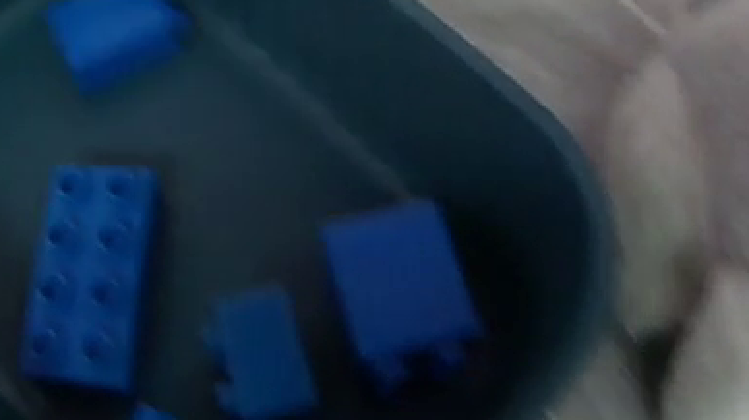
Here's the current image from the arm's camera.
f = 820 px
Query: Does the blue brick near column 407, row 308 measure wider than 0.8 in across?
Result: yes
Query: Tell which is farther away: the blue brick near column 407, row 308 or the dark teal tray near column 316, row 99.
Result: dark teal tray
